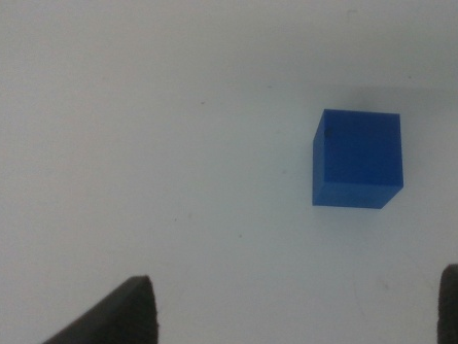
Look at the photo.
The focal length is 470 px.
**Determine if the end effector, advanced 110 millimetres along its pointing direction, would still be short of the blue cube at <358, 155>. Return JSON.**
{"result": true}

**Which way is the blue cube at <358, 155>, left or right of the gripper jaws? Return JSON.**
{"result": "right"}

